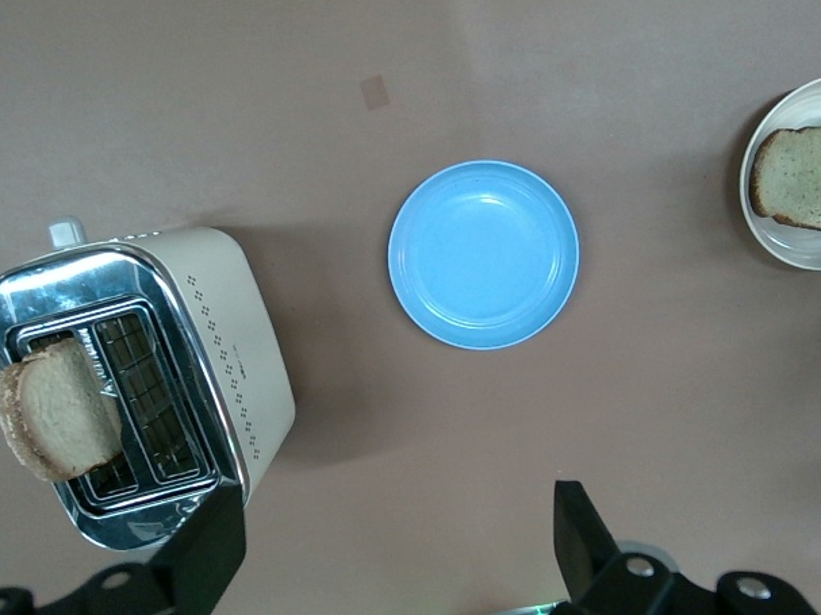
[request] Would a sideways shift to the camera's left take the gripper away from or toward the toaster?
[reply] toward
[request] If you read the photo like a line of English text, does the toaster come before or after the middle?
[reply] before
